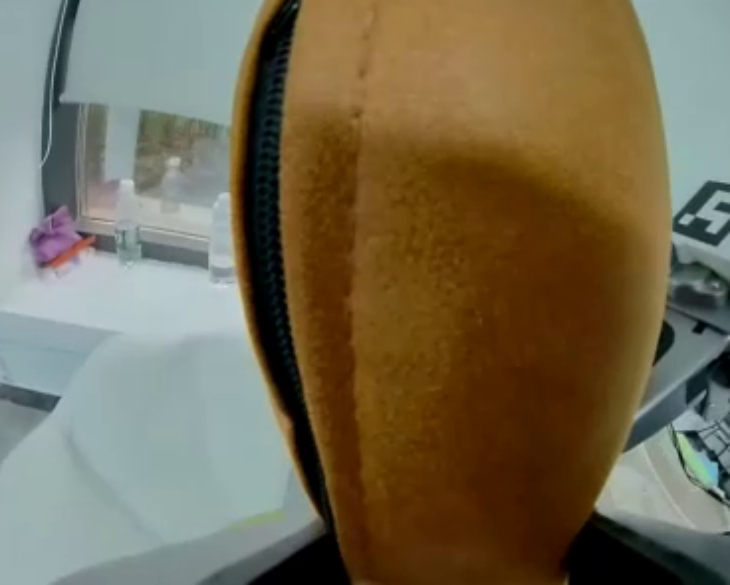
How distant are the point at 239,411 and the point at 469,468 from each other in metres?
0.577

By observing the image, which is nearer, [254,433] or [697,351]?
[697,351]

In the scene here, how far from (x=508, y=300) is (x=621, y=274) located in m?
0.027

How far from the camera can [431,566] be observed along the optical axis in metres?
0.065

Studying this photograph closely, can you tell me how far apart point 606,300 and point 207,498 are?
67.3 centimetres

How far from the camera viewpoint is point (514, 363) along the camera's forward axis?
0.057 m

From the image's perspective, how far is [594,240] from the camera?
5.1 centimetres

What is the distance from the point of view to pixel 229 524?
1.632 ft

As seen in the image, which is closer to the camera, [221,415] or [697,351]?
[697,351]

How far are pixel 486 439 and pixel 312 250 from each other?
0.057 m

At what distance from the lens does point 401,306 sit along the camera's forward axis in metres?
0.061

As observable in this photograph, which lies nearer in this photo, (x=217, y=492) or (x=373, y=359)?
(x=373, y=359)

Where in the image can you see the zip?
[278,256]

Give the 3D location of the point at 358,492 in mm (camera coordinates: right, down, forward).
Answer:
(-5, 50, 67)

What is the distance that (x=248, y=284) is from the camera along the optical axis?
0.079 m

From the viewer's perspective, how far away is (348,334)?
6.5 cm

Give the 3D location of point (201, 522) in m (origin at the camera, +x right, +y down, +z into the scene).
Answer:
(-0.343, 0.399, 0.465)

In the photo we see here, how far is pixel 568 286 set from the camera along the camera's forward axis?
53 mm
